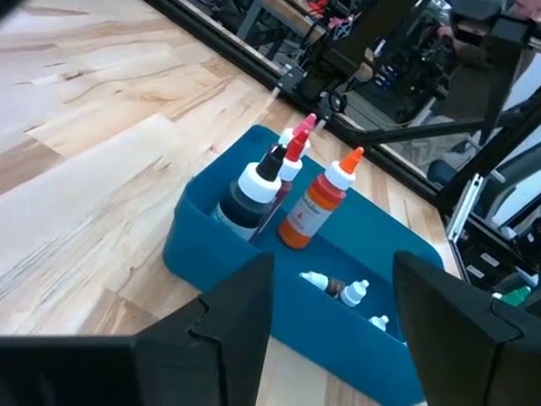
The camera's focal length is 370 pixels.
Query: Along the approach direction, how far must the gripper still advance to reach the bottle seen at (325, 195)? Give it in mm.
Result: 229 millimeters
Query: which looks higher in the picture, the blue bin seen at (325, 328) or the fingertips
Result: The fingertips
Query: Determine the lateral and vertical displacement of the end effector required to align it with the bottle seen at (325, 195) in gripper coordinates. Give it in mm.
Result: Right: 9 millimeters, down: 52 millimeters
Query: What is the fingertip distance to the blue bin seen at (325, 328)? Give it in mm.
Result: 170 millimeters
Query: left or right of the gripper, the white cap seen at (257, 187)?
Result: Left
